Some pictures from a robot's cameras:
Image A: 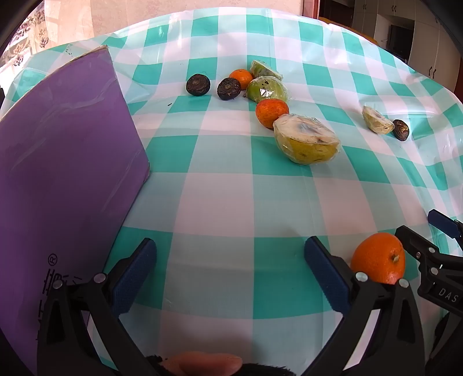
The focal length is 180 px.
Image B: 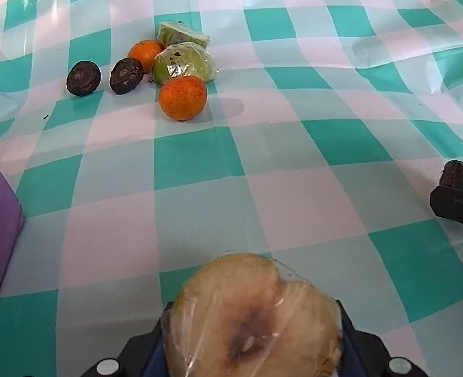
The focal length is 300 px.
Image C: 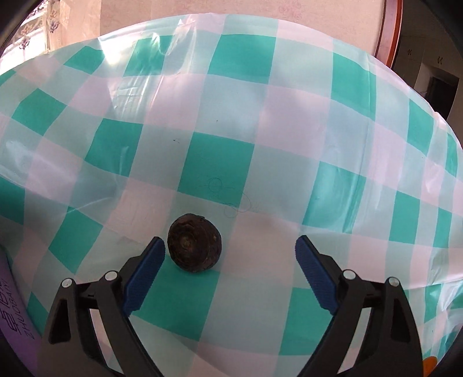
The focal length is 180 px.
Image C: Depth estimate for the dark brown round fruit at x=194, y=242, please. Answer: The dark brown round fruit at x=194, y=242 is at a depth of 4.4 inches.
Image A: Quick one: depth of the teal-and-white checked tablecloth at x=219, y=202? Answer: The range from the camera to the teal-and-white checked tablecloth at x=219, y=202 is 5.4 inches.
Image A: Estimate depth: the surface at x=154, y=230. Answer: Measured from the camera, the surface at x=154, y=230 is 4.8 inches away.
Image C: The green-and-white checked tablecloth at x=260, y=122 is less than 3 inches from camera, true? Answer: No.
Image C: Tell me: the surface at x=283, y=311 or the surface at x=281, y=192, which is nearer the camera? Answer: Comparing the surface at x=283, y=311 with the surface at x=281, y=192, the nearer to the camera is the surface at x=283, y=311.
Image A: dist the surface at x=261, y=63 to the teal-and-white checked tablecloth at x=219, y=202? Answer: The distance of the surface at x=261, y=63 from the teal-and-white checked tablecloth at x=219, y=202 is about 9.7 inches.
